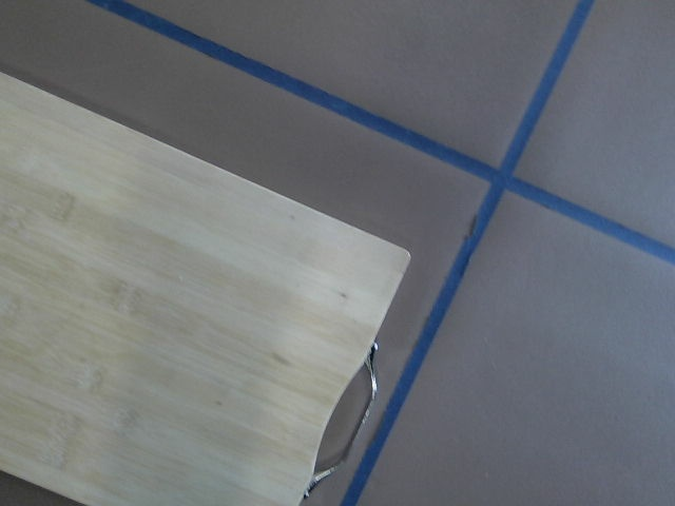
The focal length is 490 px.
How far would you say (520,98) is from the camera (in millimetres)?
330

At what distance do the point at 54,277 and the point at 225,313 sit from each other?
11.2 cm

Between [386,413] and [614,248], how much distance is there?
0.194m

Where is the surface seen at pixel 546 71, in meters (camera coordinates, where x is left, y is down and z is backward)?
(-0.141, -0.122, -0.330)

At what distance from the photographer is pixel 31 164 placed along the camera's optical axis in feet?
1.029

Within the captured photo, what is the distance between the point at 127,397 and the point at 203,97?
20.5cm

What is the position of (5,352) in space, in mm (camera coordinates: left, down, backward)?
(218, 66, -318)

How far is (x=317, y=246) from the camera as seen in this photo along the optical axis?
0.320m

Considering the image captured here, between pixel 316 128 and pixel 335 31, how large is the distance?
0.215 feet

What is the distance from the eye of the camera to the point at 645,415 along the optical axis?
13.44 inches

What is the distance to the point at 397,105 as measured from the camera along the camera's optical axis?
1.078 feet

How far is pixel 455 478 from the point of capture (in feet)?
1.116

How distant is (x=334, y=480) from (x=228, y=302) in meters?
0.144

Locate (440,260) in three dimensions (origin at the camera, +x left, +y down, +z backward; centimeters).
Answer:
(-6.9, 0.6, -33.3)

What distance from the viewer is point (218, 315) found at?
0.319 m

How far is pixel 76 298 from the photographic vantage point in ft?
1.037

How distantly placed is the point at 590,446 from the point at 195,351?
0.919 ft

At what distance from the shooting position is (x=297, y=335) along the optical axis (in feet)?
1.053
